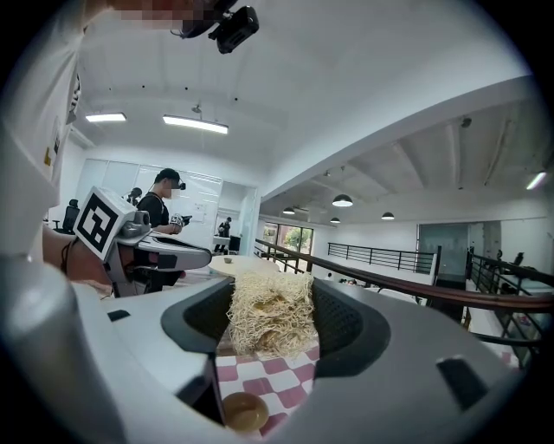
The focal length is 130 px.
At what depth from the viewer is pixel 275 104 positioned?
85.56 inches

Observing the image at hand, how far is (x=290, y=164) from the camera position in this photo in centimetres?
234.1

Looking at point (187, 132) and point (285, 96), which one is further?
point (187, 132)

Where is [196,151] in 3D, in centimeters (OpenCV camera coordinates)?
(-204.1, -177.1, 295.3)

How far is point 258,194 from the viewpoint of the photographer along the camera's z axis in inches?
141.57

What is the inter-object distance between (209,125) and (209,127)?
0.046 metres

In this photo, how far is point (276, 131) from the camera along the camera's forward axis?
2.899 metres

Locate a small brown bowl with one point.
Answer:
(244,411)

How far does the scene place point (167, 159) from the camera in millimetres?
2635

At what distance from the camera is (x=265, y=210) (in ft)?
21.039

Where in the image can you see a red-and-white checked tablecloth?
[281,380]

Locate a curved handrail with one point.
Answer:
(407,284)

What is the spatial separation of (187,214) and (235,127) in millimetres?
2484

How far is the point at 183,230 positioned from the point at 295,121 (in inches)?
137.56

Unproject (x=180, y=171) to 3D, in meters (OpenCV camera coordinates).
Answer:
(-2.360, -1.187, 2.790)

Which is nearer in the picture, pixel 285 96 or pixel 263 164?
pixel 285 96

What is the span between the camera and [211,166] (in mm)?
3120

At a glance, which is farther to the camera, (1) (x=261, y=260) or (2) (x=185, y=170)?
(2) (x=185, y=170)

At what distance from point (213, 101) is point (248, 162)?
1.764 metres

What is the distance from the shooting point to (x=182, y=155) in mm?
2796
